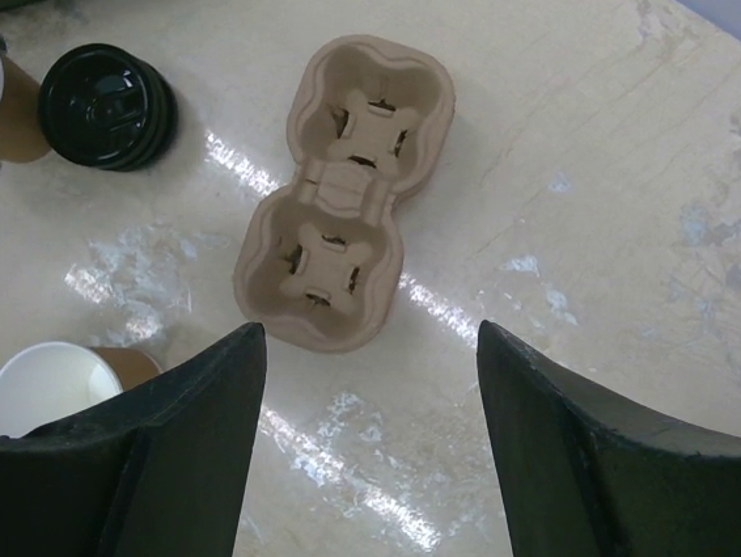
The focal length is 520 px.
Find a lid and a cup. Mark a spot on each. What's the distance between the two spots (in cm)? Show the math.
Lid: pixel (96, 93), depth: about 38.5 cm
Cup: pixel (49, 382), depth: about 37.0 cm
Difference in the image plane: about 21.6 cm
Depth difference = 38.5 - 37.0 = 1.5 cm
Total distance = sqrt(difference in the image plane^2 + depth difference^2) = sqrt(21.6^2 + 1.5^2) = 21.7 cm
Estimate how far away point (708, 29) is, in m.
0.41
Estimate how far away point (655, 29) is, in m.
0.41
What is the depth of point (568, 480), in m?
0.08
